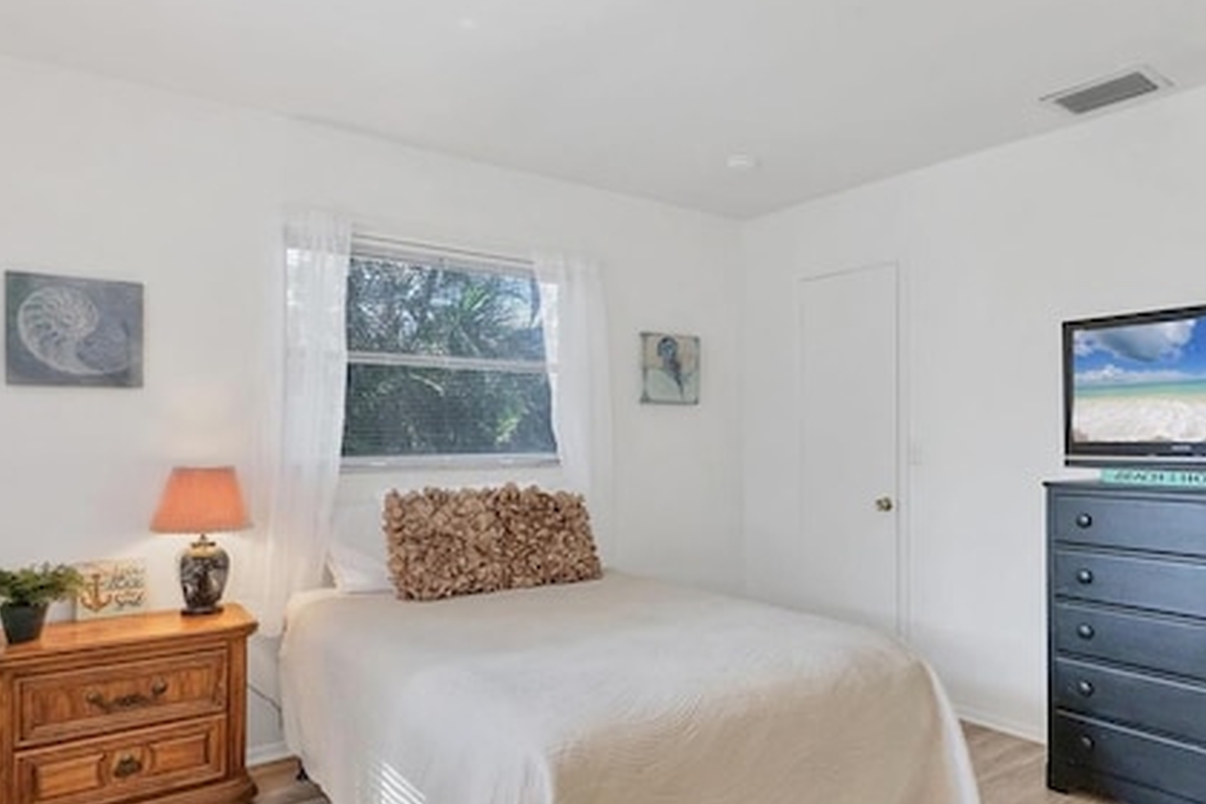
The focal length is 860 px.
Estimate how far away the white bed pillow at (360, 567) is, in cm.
324.0
